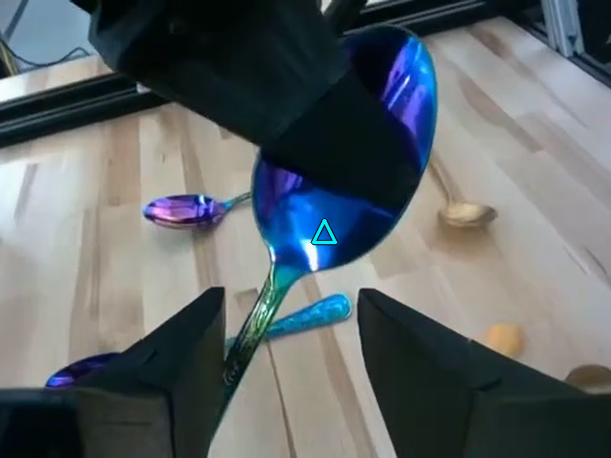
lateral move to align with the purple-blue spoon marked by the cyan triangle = 7mm to the right.
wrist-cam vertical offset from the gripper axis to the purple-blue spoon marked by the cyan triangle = 19mm up.
